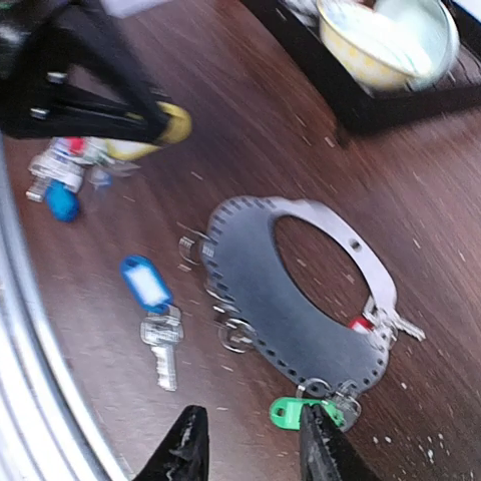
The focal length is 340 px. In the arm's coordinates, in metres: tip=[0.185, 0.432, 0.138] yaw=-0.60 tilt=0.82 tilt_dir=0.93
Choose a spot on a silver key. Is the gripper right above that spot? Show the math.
Silver key: at (161, 333)
Going straight down, the gripper lands at: (245, 397)
Error right in the picture ≈ -0.059 m
Error up in the picture ≈ 0.044 m
Picture right, in the arm's axes = (cos(yaw), sin(yaw)) = (cos(-0.60), sin(-0.60)) = (0.825, -0.565)
Picture up, in the arm's axes = (-sin(yaw), cos(yaw)) = (0.565, 0.825)
Move = error right × picture right + error up × picture up = -0.059 × (0.825, -0.565) + 0.044 × (0.565, 0.825) = (-0.024, 0.070) m
New position = tip + move = (0.185, 0.432) + (-0.024, 0.070) = (0.161, 0.502) m
Distance to move = √((-0.024)² + 0.070²) = 0.074 m
Lined up (within 0.02 m)? 0.074 ≥ 0.02, so no
